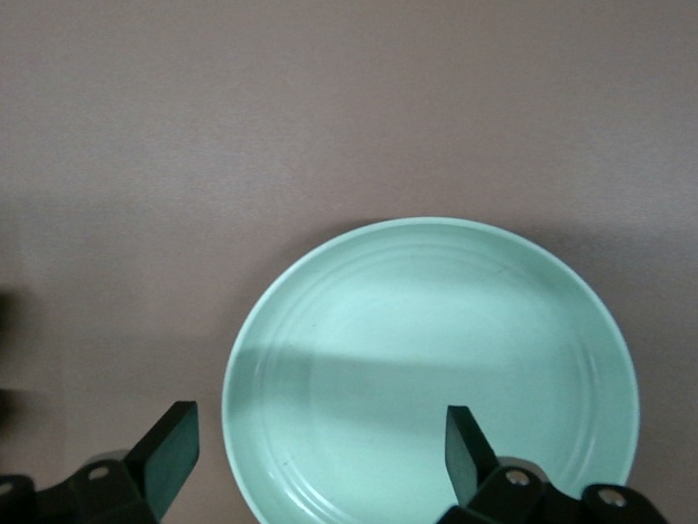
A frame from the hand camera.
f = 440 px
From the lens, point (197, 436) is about 15.3 centimetres away.
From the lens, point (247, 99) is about 22.1 centimetres away.
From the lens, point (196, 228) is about 23.0 centimetres away.
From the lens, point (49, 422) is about 24.8 centimetres away.
